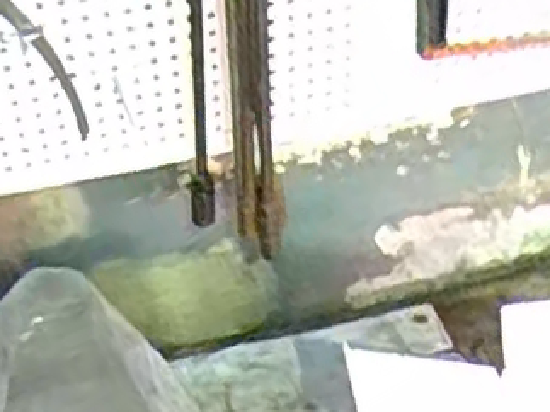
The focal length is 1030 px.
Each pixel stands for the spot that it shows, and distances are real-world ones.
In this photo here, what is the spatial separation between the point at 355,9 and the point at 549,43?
0.201 meters

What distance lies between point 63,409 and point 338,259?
0.476m

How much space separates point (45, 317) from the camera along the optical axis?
59.2 centimetres

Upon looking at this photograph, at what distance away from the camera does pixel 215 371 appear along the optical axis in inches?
40.71

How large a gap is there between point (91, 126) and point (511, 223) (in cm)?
50.2

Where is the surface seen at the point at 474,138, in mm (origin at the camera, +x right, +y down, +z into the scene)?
(196, -67, 1024)

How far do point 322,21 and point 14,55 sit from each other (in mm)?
245

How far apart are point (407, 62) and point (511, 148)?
0.202 metres

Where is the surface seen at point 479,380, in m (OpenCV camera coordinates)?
(0.159, 0.136, 0.824)

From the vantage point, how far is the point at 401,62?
0.897 m

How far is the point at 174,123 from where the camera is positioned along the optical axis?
0.847 m

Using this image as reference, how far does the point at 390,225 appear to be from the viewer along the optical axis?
1.073 metres

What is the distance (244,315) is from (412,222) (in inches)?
8.15

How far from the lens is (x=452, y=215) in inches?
42.69

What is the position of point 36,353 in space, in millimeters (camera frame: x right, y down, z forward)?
(-139, 86, 602)

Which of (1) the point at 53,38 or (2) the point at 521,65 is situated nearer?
(1) the point at 53,38

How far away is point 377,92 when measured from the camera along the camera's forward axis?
3.034 feet

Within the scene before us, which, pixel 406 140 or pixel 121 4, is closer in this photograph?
pixel 121 4

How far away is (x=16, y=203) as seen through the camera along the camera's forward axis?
0.900 m

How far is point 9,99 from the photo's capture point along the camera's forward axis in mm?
782

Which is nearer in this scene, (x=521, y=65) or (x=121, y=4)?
(x=121, y=4)
